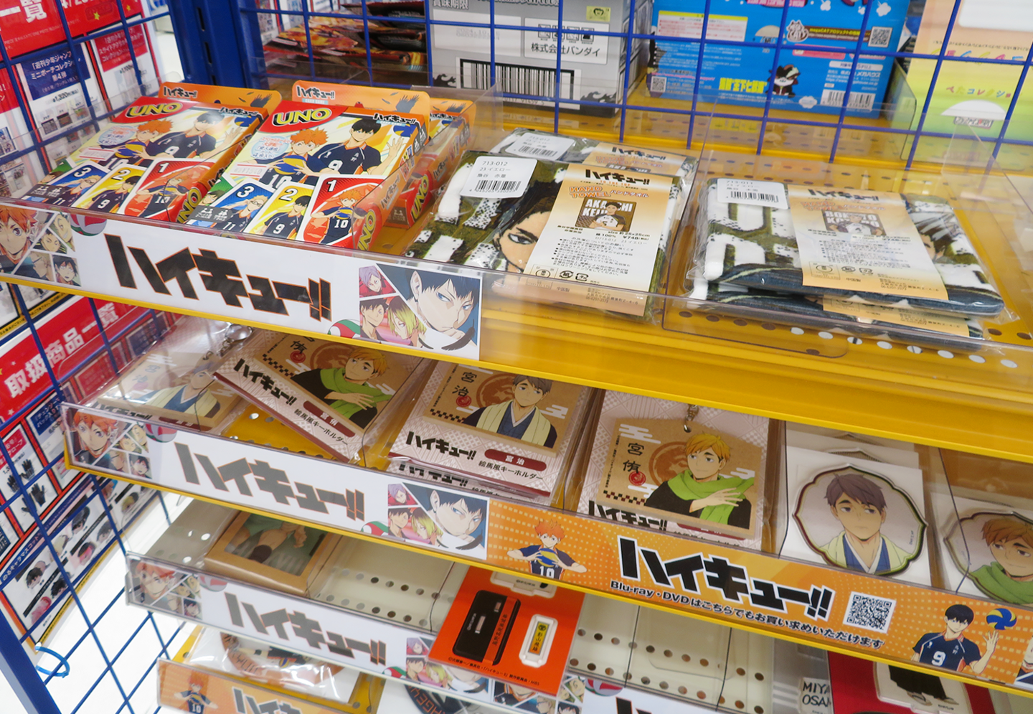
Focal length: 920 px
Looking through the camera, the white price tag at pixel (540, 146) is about 23 inches away.
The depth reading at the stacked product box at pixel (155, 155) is 21 inches.
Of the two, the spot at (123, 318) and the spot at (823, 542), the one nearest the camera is the spot at (823, 542).
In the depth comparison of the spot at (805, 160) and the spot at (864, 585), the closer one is the spot at (864, 585).
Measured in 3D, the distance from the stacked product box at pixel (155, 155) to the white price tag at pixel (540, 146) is 9 inches.
